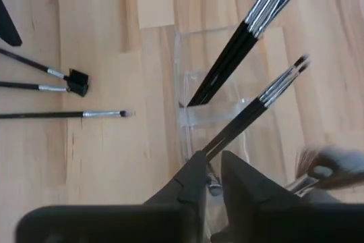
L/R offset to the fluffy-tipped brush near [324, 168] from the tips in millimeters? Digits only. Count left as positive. -50
